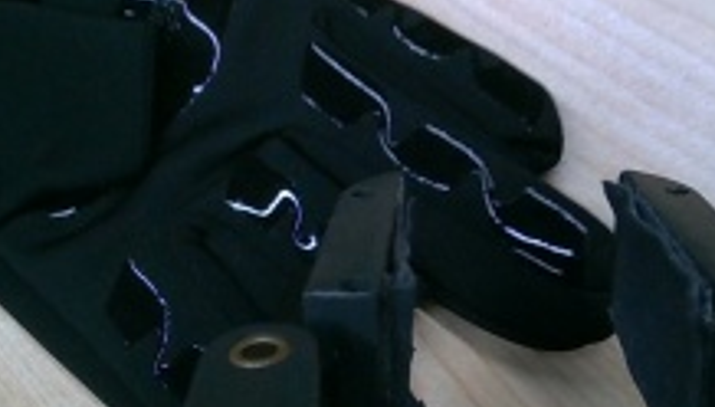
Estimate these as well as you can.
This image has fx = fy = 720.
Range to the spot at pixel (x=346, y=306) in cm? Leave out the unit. 7.2
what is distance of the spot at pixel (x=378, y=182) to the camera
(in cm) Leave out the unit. 9.9
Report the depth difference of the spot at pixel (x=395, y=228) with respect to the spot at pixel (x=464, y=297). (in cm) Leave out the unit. -4.5
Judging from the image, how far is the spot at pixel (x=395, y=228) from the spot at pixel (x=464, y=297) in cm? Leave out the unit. 5.0
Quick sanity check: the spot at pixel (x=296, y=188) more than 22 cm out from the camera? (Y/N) N.
